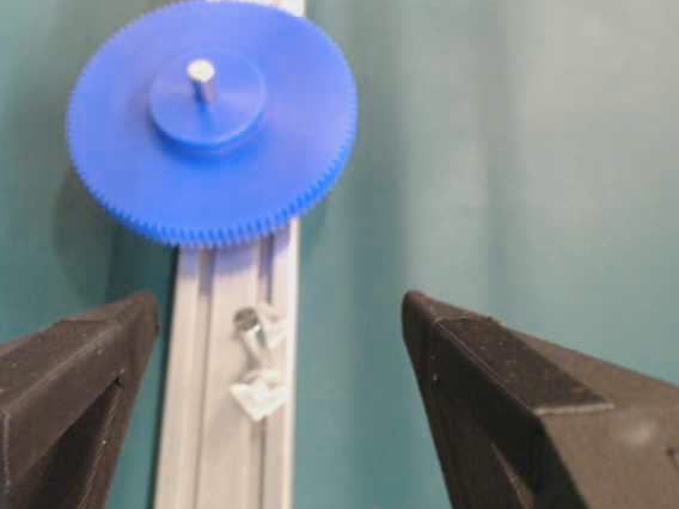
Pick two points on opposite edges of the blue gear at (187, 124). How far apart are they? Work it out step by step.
Real size: about 15.4 cm
Edge pixels: (67, 124), (355, 124)
Size in pixels = 355 - 67 = 288 px
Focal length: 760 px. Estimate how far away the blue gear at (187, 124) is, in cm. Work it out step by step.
Depth = focal length * real size / size in pixels = 760 * 15.4 / 288 = 40.6 cm
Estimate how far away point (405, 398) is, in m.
0.38
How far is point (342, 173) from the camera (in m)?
0.44
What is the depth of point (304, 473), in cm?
36.2
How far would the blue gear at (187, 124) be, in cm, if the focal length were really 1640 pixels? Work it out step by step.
Depth = focal length * real size / size in pixels = 1640 * 15.4 / 288 = 87.7 cm
